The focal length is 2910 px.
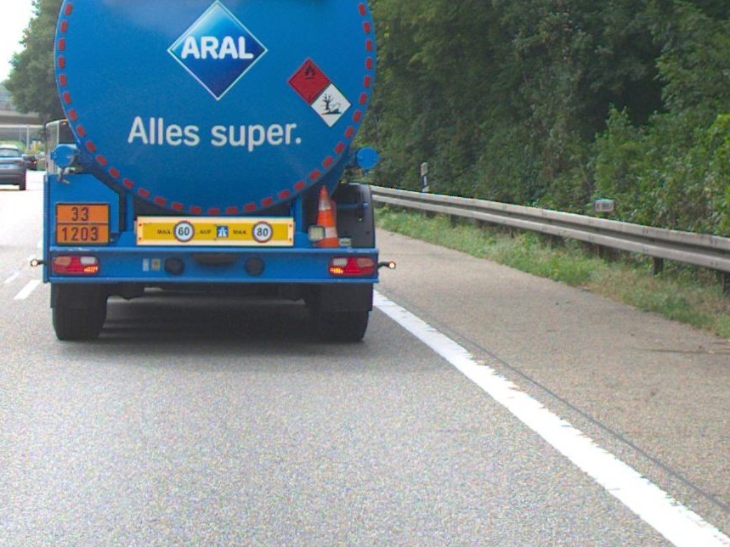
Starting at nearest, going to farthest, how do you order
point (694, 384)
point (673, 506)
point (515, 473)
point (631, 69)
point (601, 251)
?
point (673, 506)
point (515, 473)
point (694, 384)
point (601, 251)
point (631, 69)

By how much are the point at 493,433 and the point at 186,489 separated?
310 cm

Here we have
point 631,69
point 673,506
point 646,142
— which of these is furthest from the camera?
point 631,69

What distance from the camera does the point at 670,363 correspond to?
20962 millimetres

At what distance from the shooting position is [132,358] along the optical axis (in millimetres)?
21031

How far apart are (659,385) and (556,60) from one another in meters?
42.5

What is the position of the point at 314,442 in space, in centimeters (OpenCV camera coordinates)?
(-27, 87, 1515)

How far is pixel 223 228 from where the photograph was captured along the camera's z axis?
2042 cm

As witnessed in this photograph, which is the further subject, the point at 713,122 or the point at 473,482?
the point at 713,122

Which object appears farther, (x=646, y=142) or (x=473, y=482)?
(x=646, y=142)

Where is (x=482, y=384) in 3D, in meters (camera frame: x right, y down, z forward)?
(0.77, 0.72, 19.13)

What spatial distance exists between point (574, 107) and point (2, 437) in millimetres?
42198

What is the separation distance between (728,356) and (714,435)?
619 cm

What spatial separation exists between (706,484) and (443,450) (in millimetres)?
1799

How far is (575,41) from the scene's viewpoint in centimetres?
5468

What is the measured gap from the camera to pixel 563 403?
58.0 feet

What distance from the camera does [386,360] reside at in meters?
21.1

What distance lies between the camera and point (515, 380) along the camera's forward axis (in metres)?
19.4

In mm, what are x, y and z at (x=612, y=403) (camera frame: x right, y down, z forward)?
(1499, 781, 17752)

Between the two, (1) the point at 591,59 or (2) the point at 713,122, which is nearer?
(2) the point at 713,122

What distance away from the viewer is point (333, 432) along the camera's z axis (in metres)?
15.6

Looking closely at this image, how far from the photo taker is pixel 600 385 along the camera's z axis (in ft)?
62.8

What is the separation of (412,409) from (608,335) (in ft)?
24.2
